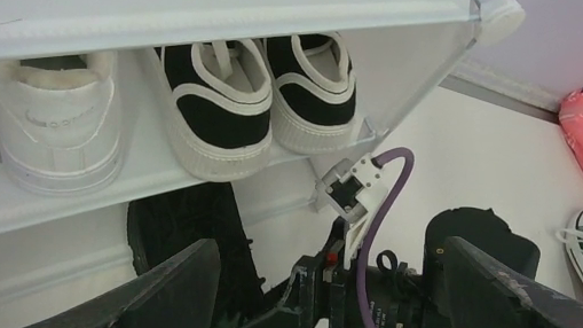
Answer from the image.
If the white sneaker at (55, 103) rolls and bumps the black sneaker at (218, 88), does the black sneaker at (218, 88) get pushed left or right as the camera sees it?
right
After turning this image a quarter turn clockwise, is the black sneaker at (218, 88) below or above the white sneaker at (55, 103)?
below
